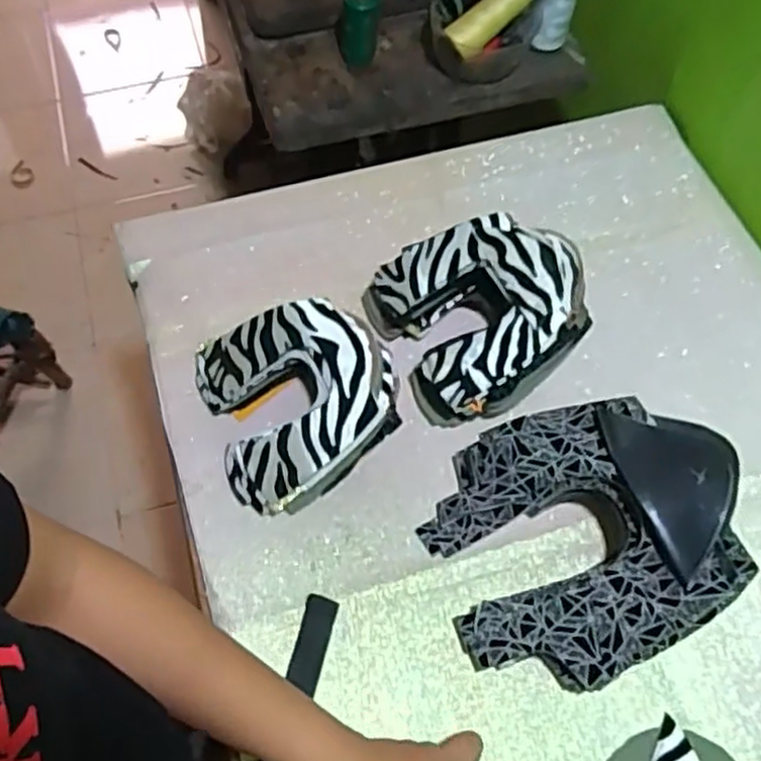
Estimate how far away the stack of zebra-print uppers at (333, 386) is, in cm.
62.2
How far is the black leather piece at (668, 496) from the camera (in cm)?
51.5
